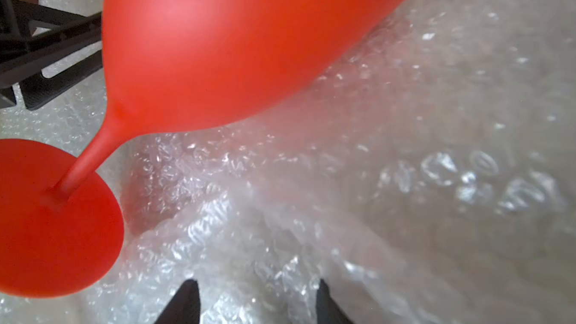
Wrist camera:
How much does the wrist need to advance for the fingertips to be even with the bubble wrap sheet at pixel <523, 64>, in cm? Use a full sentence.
The remaining forward travel before the fingers are even with the bubble wrap sheet at pixel <523, 64> is 2.7 cm.

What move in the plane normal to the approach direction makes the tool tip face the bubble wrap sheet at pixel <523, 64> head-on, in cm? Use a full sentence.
Lining the jaws up with the bubble wrap sheet at pixel <523, 64> requires a translation of 8.2 cm to the right and 6.6 cm up.

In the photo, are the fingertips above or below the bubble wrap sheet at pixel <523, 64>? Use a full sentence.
In the photo, the fingertips are below the bubble wrap sheet at pixel <523, 64>.

